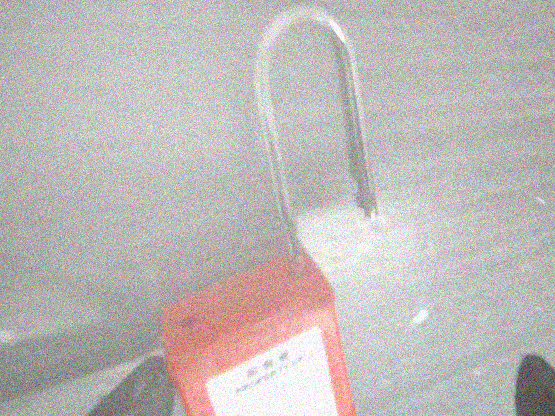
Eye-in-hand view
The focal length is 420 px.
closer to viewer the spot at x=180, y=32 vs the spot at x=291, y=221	the spot at x=180, y=32
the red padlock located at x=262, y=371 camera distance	10.0 centimetres
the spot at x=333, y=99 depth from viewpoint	10.5 centimetres
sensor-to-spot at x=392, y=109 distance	11.1 centimetres
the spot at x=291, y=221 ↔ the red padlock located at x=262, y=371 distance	3.3 centimetres
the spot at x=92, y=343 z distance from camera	11.0 centimetres
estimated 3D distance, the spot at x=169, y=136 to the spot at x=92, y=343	5.0 centimetres
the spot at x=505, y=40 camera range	11.5 centimetres
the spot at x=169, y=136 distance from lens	9.6 centimetres
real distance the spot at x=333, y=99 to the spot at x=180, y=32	4.0 centimetres
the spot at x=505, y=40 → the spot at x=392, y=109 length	4.4 centimetres
